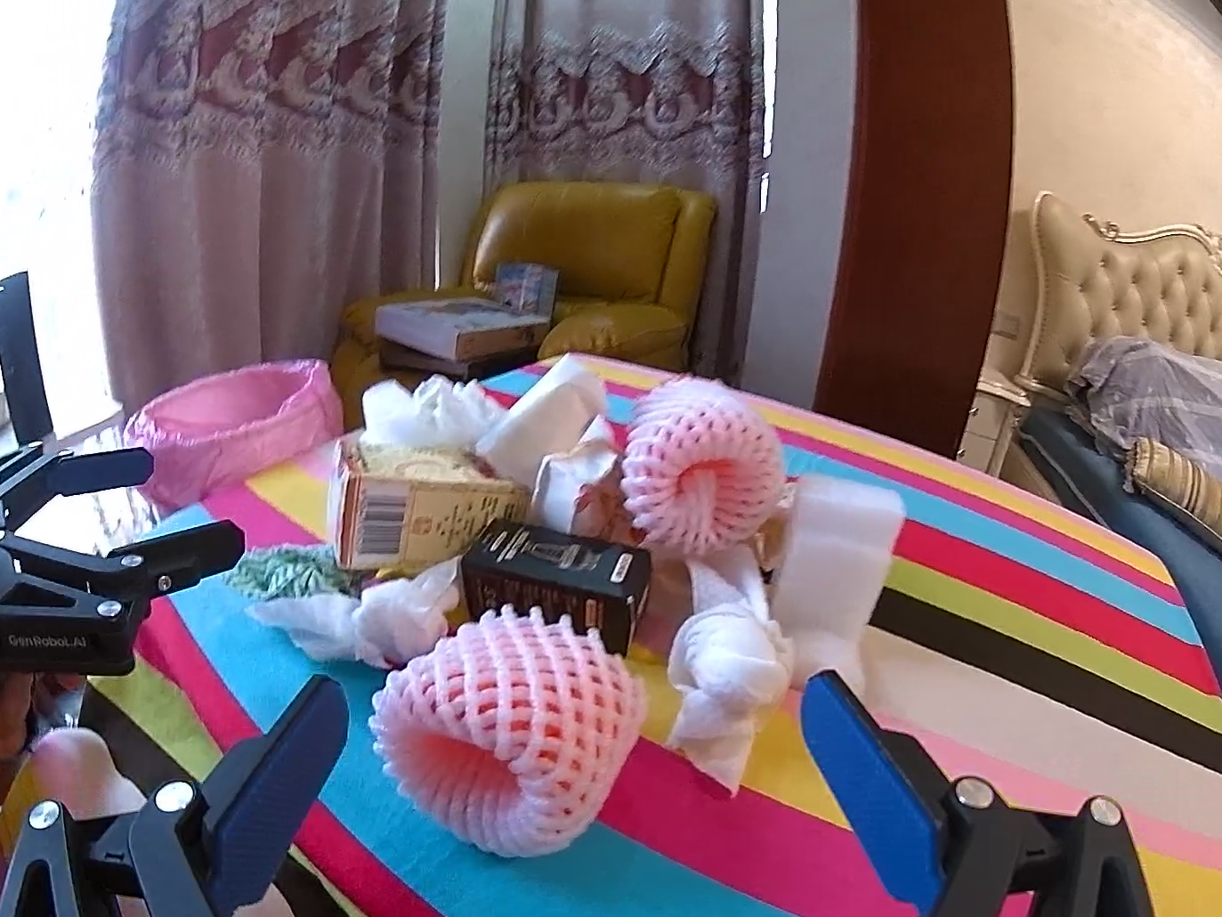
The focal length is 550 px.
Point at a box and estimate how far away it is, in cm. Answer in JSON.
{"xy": [594, 580], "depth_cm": 24.3}
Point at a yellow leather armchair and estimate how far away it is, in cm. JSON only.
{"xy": [623, 247], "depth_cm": 151.2}
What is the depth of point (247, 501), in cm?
36.4
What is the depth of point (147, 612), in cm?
13.2
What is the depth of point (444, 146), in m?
1.51
